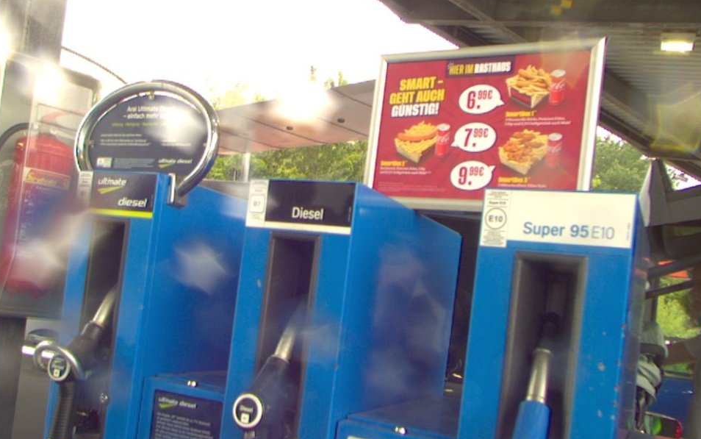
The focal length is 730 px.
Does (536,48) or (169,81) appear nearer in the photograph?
(536,48)

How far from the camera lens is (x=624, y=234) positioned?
56.2 inches

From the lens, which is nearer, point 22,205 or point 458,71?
point 458,71

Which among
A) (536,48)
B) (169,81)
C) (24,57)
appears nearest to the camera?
(536,48)

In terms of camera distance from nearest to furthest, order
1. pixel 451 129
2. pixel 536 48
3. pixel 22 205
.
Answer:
pixel 536 48
pixel 451 129
pixel 22 205

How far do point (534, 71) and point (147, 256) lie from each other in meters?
0.75

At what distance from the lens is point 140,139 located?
138cm

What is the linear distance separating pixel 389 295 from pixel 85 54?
1.14 metres

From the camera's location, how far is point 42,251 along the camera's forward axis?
166 cm

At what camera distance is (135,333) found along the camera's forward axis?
2797 mm

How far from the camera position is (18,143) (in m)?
1.77

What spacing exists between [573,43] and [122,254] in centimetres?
89

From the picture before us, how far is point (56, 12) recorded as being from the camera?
6.33 ft

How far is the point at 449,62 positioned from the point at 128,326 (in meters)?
1.87

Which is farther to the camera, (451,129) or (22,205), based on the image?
(22,205)

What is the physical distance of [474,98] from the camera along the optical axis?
1488mm

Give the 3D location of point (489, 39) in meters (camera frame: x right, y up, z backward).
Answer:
(0.22, 0.29, -1.27)

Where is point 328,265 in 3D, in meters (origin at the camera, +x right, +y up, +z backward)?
(-0.04, -0.08, -1.24)

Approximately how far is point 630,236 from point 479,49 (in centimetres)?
44

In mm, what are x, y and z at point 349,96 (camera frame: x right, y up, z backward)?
(-7, 200, -1260)

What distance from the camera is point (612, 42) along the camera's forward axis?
4.43ft

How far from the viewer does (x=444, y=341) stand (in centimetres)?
164

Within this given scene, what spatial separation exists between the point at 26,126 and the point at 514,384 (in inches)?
63.8
